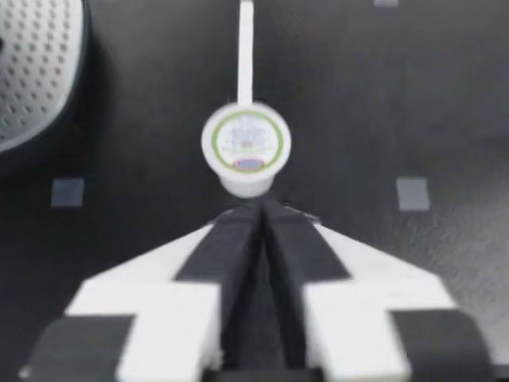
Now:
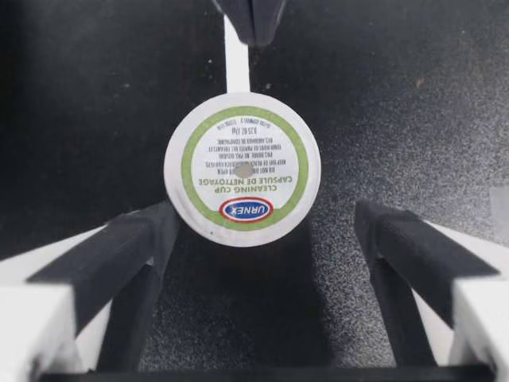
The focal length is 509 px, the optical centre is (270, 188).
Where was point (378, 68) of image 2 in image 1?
[333, 86]
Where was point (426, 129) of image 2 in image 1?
[362, 122]
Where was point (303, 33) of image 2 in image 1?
[287, 65]
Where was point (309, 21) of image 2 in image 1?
[291, 59]
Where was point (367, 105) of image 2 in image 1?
[326, 107]
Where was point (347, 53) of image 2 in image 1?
[314, 77]
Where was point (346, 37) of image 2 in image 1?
[314, 69]
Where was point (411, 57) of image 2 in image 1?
[353, 82]
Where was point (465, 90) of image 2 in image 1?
[386, 101]
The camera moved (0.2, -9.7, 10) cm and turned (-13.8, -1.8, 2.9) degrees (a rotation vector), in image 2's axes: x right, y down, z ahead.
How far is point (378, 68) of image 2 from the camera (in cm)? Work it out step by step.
Match in image 1: (333, 86)
Lens distortion: small
With the camera's turn undone = (333, 86) rotated by (13.8, 1.8, -2.9) degrees = (346, -55)
Disparity in y = -55 - 68 = -123 px
Pixels from centre = -55 - 188 = -243 px
Depth = (focal length · move down - pixels from centre · move ahead) / disparity = (509 · (-9.7) - (-243) · 10) / (-123) = (-4937.3 - (-2430)) / (-123) = -2507.3 / (-123) = 20.4 cm
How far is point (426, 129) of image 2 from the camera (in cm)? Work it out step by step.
Match in image 1: (362, 122)
Lens distortion: small
With the camera's turn undone = (362, 122) rotated by (13.8, 1.8, -2.9) degrees = (378, -16)
Disparity in y = -16 - 129 = -145 px
Pixels from centre = -16 - 188 = -204 px
Depth = (focal length · move down - pixels from centre · move ahead) / disparity = (509 · (-9.7) - (-204) · 10) / (-145) = (-4937.3 - (-2040)) / (-145) = -2897.3 / (-145) = 20.0 cm
